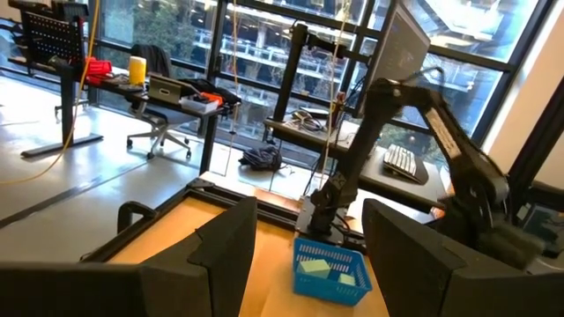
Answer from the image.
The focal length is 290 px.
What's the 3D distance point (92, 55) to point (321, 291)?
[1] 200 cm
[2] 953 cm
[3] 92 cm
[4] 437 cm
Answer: [4]
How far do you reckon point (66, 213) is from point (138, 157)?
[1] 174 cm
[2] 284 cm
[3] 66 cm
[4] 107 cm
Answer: [4]
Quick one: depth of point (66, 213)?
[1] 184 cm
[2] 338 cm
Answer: [1]
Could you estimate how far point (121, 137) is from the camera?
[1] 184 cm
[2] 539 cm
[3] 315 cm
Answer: [3]
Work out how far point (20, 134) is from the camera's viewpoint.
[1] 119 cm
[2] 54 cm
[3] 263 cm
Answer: [3]
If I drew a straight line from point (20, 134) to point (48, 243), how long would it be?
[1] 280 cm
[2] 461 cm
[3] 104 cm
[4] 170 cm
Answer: [4]
